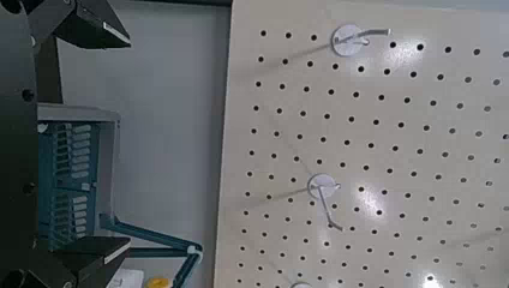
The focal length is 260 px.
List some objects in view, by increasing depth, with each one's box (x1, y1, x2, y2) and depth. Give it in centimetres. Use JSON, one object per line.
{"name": "white pegboard hook", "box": [331, 24, 390, 56], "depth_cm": 28.5}
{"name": "teal plastic basket", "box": [38, 122, 98, 251], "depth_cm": 29.9}
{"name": "beige pegboard", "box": [215, 0, 509, 288], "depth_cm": 31.8}
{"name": "white pegboard hook", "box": [307, 174, 343, 232], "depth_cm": 33.3}
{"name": "white plastic object", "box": [307, 174, 341, 200], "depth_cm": 33.4}

